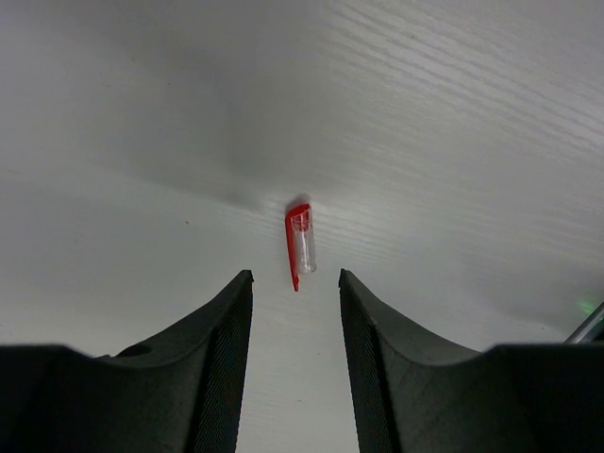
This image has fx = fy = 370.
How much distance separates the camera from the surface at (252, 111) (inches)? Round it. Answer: 6 in
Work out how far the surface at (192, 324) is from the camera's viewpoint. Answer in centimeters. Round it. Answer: 9 cm
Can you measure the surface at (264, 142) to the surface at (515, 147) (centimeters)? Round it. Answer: 11 cm
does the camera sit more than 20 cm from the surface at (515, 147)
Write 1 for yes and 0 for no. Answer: 0
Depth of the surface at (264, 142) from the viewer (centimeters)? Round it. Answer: 16 cm
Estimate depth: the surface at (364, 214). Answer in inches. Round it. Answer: 7 in
